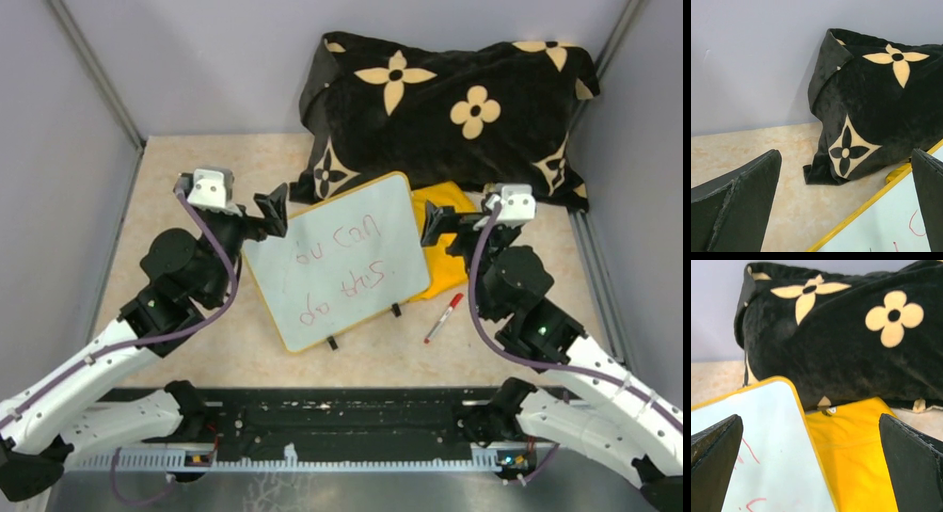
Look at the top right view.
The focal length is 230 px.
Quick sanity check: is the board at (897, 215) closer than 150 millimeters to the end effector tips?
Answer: No
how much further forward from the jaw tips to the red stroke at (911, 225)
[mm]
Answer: Around 15 millimeters
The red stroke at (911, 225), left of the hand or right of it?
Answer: Right
